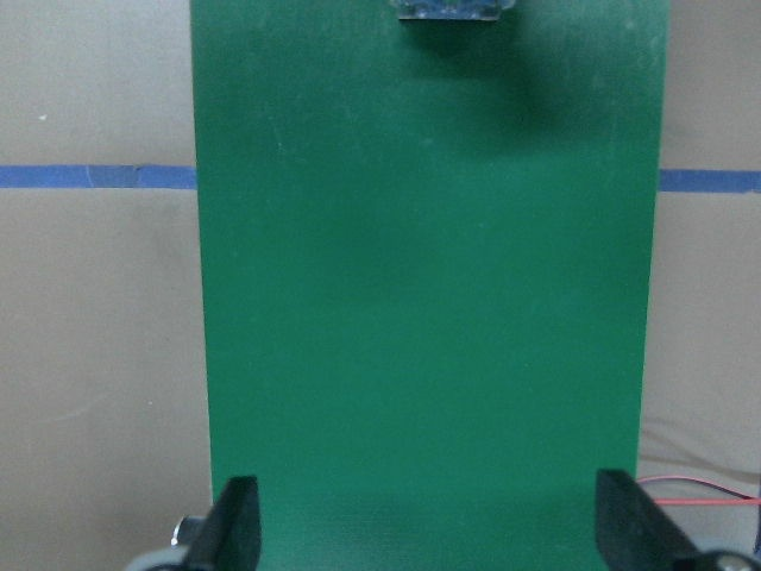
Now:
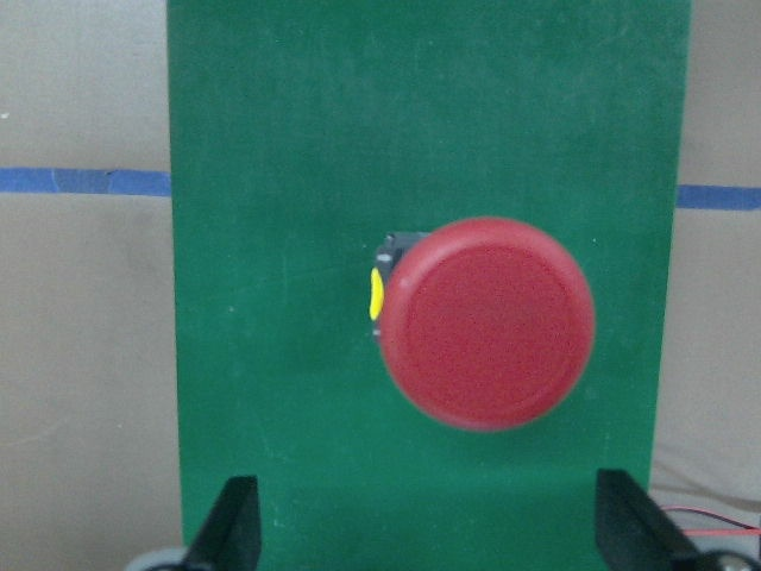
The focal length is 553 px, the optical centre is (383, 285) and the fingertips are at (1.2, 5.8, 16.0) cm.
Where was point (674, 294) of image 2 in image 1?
[664, 276]
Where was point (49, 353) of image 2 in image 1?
[84, 336]
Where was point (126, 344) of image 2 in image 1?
[155, 326]
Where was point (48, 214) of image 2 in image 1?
[83, 207]
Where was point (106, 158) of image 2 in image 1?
[135, 155]
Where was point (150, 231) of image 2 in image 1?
[177, 221]
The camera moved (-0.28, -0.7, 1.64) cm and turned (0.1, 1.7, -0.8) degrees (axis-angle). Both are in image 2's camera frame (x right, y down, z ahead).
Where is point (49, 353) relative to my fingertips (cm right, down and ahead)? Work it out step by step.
In image 1: (84, 336)
Lens distortion: small
Corrected for the turn = (84, 336) rotated by (-0.1, -1.7, 0.8) degrees = (62, 333)
Shift in y = 333 - 353 = -20 px
Pixels from centre = 333 - 285 = 48 px
Depth = (focal length * move down - pixels from centre * move ahead) / shift = (553 * (-0.7) - 48 * 1.64) / (-20) = (-387.1 - 78.72) / (-20) = -465.82 / (-20) = 23.3 cm
Right of the camera = (x - centre x) * depth / focal length = (49 - 383) * 23.3 / 553 = -14.1 cm
Down from the camera = (y - centre y) * depth / focal length = (353 - 285) * 23.3 / 553 = 2.9 cm
Offset = (right, down, depth) - fingertips = (-14.1, 2.9, 23.3) - (1.2, 5.8, 16.0) = (-15.3, -2.9, 7.3) cm
Would closing now pinch that exact spot? no
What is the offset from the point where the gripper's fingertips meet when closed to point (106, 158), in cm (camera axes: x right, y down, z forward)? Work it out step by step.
In image 1: (135, 155)
Lens distortion: small, but the point shifts too little to triangulate reliably
Depth ≈ 22.8 cm
Right of the camera = (x - centre x) * depth / focal length = (106 - 383) * 22.8 / 553 = -11.4 cm
Down from the camera = (y - centre y) * depth / focal length = (158 - 285) * 22.8 / 553 = -5.2 cm
Offset = (right, down, depth) - fingertips = (-11.4, -5.2, 22.8) - (1.2, 5.8, 16.0) = (-12.6, -11.0, 6.8) cm
Would closing now pinch that exact spot? no
